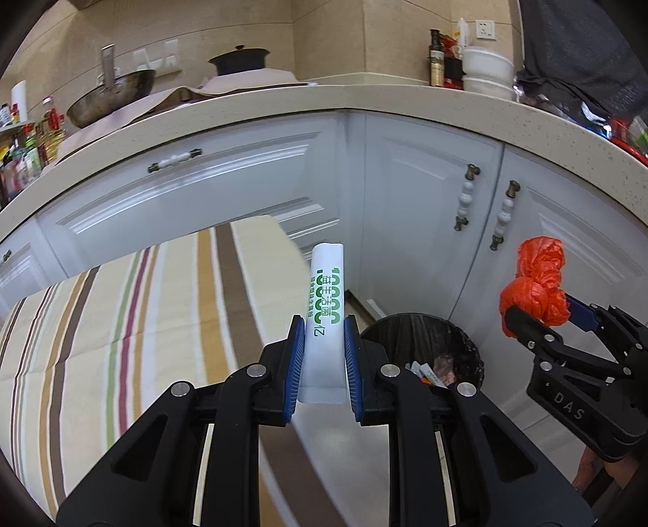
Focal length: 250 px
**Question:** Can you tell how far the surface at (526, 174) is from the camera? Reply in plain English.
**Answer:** Measured from the camera, the surface at (526, 174) is 10.1 in away.

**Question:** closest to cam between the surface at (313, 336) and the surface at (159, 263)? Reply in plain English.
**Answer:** Between the surface at (313, 336) and the surface at (159, 263), the one that comes first in depth is the surface at (313, 336).

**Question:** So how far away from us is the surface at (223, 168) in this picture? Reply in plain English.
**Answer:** The camera sees the surface at (223, 168) at a depth of 19.1 in.

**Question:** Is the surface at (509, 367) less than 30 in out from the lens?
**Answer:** Yes

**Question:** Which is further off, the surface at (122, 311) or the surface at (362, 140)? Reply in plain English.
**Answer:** Of the surface at (122, 311) and the surface at (362, 140), the more distant from the viewpoint is the surface at (362, 140).

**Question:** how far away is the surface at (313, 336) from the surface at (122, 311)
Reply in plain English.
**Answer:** Between the surface at (122, 311) and the surface at (313, 336), the distance is 11.8 in.

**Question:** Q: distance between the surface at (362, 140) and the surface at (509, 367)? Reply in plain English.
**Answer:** The distance of the surface at (362, 140) from the surface at (509, 367) is about 24.2 in.

